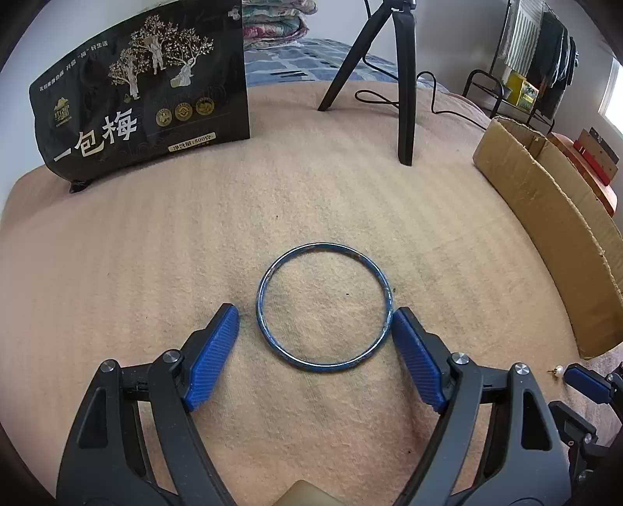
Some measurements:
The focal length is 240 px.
Is it the case that the surface at (x=397, y=109) is closer to the camera than the surface at (x=343, y=378)? Yes or no?
No.
Camera-to-surface at (x=417, y=420) range?
8.3 centimeters.
Which is the far one, the surface at (x=463, y=269) or the surface at (x=275, y=410)?
The surface at (x=463, y=269).
How far would I have to move to get from the surface at (x=415, y=369) to the surface at (x=397, y=109) in a straight line?
32.3 centimeters.
